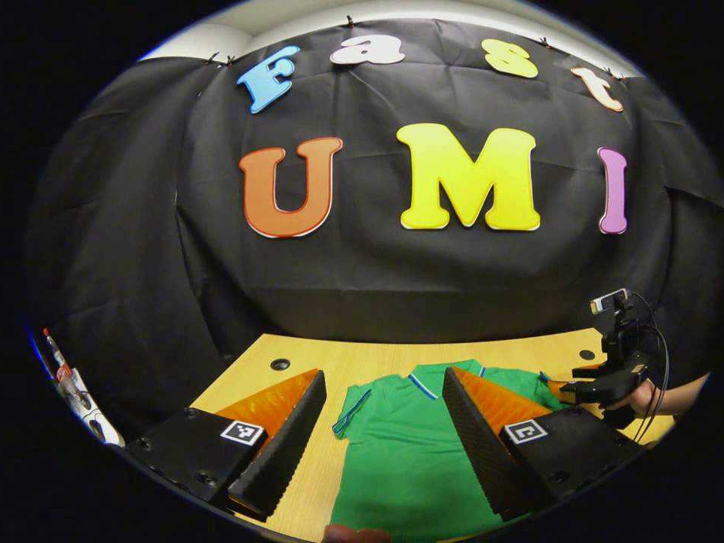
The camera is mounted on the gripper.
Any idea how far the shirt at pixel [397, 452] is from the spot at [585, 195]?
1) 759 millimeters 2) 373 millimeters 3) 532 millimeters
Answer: 1
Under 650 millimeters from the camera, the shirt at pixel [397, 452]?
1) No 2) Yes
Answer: 2
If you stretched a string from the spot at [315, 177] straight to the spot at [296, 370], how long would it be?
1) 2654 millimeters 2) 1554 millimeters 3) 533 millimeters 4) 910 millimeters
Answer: 3
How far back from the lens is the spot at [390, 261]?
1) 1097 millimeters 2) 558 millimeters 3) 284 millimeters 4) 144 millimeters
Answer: 2
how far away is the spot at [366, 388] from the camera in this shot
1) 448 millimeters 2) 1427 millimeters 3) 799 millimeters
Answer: 1
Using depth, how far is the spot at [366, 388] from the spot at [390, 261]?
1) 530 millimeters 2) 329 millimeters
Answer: 2
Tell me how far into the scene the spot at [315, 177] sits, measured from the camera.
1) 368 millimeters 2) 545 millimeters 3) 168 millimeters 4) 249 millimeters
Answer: 2
